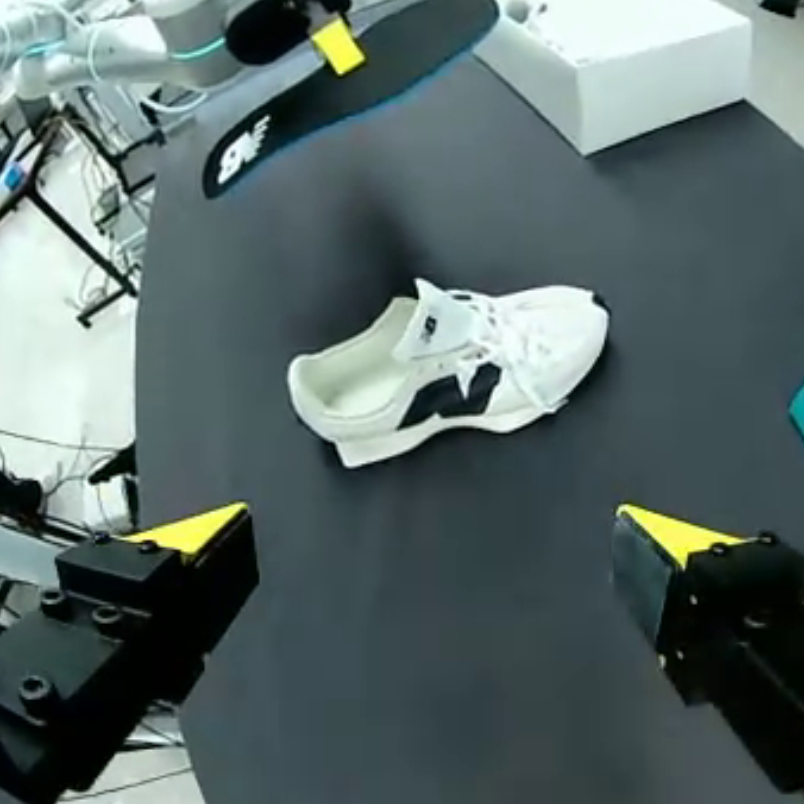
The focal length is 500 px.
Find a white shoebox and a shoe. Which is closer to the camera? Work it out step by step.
White shoebox: pixel (607, 46), depth ≈ 49.8 cm
Shoe: pixel (450, 360), depth ≈ 39.4 cm
Depths: 39.4 < 49.8
Closer: shoe
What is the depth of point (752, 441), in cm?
38.0
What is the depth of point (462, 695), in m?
0.334
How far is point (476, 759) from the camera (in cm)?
30.0
